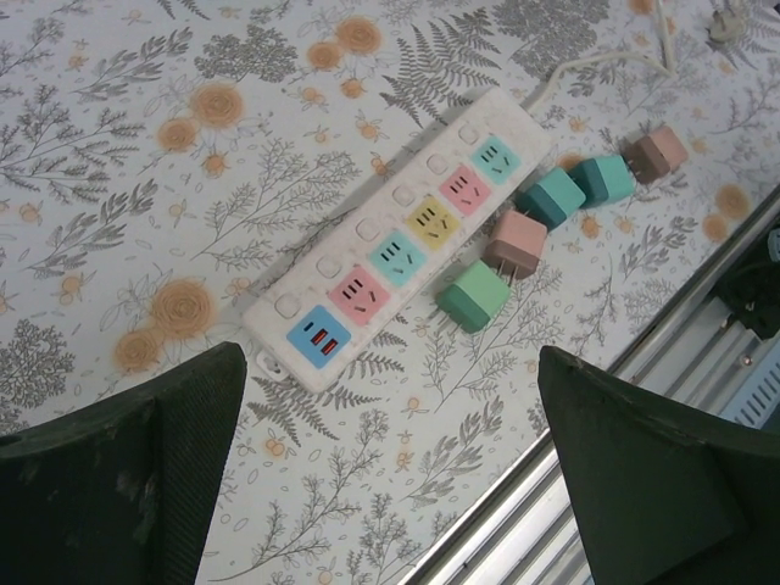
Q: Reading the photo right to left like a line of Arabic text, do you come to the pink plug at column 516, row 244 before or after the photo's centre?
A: Before
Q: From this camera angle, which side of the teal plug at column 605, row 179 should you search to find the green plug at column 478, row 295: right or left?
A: Left
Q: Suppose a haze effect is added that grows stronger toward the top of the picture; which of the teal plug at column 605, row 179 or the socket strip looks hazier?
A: The teal plug
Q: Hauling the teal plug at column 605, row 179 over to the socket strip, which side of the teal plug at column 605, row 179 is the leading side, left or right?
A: Left
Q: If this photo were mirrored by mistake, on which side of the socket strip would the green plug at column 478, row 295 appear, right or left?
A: Left
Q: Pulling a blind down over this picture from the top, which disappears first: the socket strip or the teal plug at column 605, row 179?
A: The teal plug
